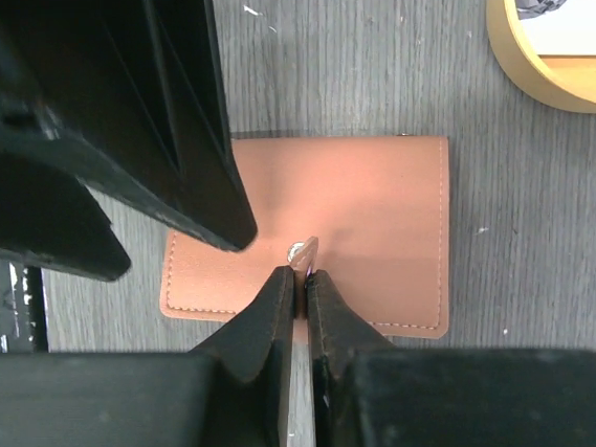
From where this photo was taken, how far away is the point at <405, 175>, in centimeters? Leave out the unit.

16.3

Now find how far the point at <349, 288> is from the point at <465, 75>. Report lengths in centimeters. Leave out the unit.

9.6

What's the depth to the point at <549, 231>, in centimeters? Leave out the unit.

17.8

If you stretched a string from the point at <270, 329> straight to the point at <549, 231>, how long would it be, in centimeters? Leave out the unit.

13.7

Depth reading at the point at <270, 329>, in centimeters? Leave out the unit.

9.3

